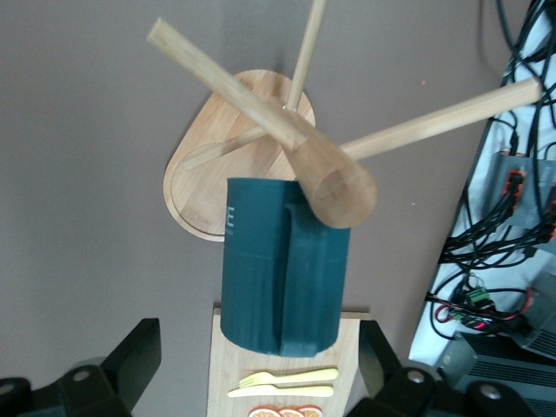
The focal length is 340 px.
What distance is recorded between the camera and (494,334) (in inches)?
22.63

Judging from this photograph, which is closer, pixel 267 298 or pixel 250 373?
pixel 267 298

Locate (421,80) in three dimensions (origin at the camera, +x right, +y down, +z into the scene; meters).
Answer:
(0.166, -0.155, 0.393)

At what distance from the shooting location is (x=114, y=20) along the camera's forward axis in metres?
0.335

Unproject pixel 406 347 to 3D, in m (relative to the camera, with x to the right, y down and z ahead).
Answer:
(0.214, 0.230, 0.572)

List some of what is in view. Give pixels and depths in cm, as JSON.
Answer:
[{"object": "cup", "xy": [282, 270], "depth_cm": 17.0}, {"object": "wooden spoon", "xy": [334, 179], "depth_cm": 11.9}]

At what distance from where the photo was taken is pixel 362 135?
41.2 cm

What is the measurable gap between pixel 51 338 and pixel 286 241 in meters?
0.485

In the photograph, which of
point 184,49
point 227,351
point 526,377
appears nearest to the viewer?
point 184,49

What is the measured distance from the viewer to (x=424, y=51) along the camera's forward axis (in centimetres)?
38.1

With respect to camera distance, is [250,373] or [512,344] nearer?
[250,373]

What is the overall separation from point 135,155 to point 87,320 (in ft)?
0.844

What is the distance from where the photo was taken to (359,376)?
0.578 meters

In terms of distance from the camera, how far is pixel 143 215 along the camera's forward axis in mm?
421

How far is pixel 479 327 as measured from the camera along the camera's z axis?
0.539 m

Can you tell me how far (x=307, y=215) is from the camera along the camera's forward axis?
0.157 meters

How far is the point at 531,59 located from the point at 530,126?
0.268ft

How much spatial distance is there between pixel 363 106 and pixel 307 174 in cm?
29.9
